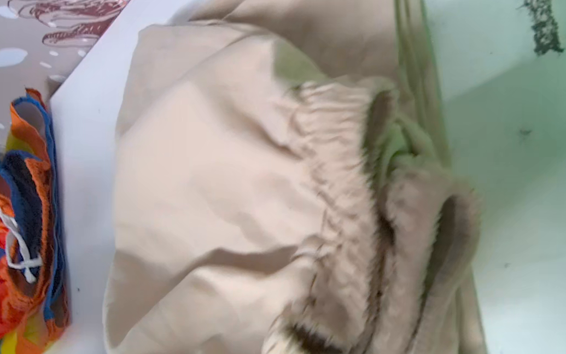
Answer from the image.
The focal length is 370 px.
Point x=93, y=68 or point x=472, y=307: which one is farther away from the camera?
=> point x=93, y=68
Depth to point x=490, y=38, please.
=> 15.3 cm
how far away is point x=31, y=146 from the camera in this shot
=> 57.7 cm
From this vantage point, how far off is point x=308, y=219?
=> 18.2 cm
